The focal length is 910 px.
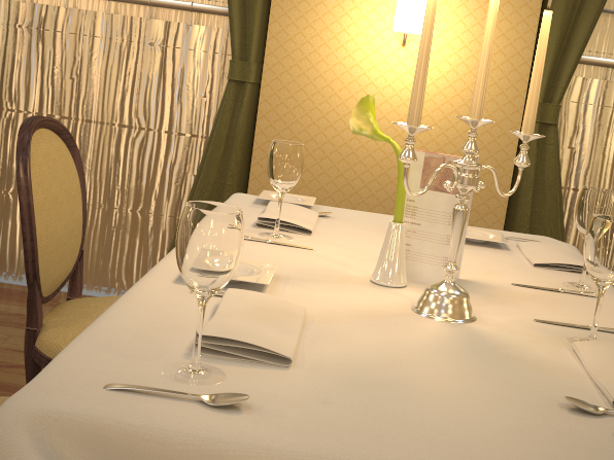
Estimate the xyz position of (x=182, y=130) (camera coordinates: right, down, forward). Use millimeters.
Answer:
(-546, -440, 4009)

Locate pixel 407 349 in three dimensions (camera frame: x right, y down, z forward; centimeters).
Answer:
(16, 19, 145)

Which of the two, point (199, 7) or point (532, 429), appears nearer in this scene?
point (532, 429)

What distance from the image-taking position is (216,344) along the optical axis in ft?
4.26

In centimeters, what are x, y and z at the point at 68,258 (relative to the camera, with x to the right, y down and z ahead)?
(-62, 7, 238)

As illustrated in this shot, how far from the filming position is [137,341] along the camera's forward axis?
1.32 metres

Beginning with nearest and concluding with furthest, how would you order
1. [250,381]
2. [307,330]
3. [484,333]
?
[250,381] < [307,330] < [484,333]

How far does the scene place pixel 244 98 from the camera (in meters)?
3.80

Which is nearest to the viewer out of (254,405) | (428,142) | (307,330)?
(254,405)

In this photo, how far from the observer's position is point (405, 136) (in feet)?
12.4

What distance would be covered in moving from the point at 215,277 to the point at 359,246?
107 cm

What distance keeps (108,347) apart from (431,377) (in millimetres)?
463

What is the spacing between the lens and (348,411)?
3.83 feet

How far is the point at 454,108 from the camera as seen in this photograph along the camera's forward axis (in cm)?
373

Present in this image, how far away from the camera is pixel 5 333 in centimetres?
349

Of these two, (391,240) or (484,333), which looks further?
(391,240)

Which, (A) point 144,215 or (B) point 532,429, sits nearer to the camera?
(B) point 532,429

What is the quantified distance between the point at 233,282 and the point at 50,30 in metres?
2.66

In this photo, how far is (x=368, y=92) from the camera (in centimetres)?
374

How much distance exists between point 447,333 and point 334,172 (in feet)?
7.50

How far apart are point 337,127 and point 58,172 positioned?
1.68 m

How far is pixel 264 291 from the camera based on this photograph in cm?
168

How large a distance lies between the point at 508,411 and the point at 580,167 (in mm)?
2868
